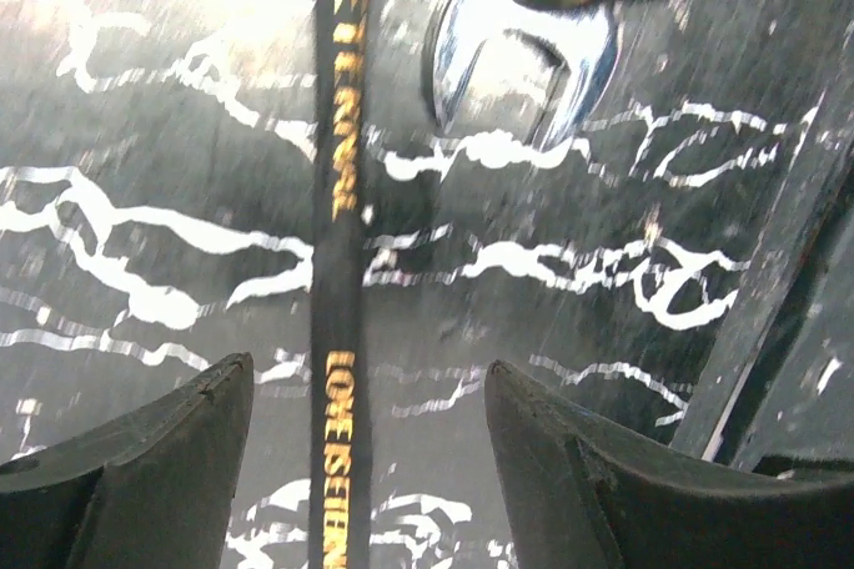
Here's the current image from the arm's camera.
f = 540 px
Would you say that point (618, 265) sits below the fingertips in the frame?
no
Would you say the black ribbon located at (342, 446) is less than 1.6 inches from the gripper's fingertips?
no
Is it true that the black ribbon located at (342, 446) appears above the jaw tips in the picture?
no
